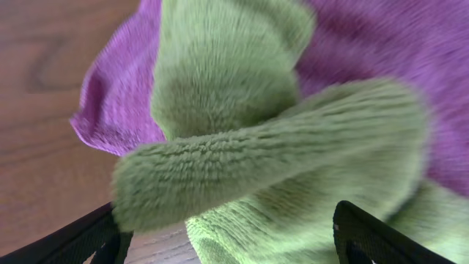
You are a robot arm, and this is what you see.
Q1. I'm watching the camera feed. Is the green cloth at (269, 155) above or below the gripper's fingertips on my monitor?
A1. Above.

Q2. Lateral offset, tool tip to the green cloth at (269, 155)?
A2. Right 0.5 in.

